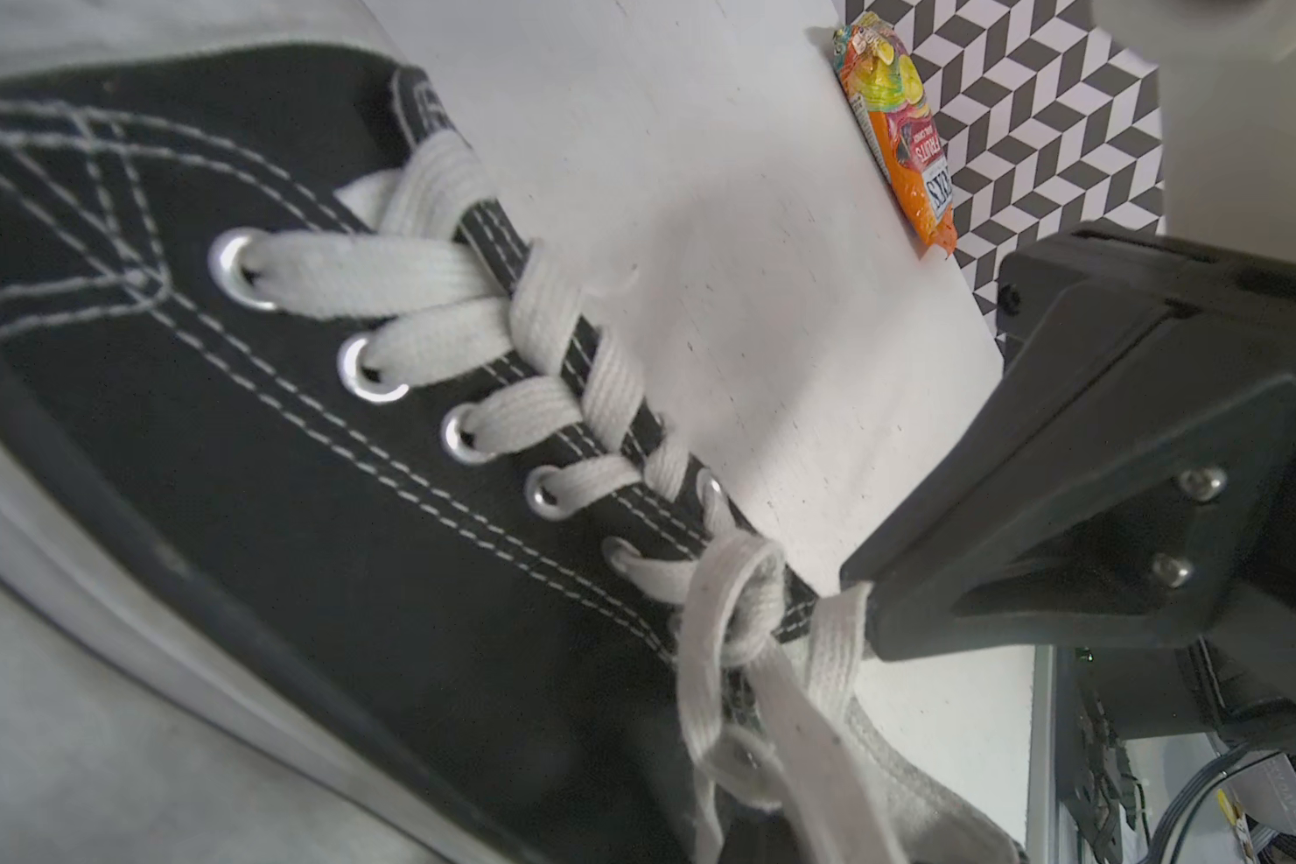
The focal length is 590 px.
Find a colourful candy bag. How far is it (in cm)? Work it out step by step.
Location: (870, 55)
Endpoints: (853, 23), (955, 245)
Span in pixels = √((955 - 853)² + (245 - 23)²) = 244 px
Physical span ≈ 16.5 cm
Depth = focal length · physical span / span in pixels = 590 · 16.5 / 244 = 39.9 cm
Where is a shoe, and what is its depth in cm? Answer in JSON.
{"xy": [228, 373], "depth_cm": 7.2}
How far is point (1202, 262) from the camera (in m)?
0.117
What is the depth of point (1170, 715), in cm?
34.3
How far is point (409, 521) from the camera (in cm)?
8.8
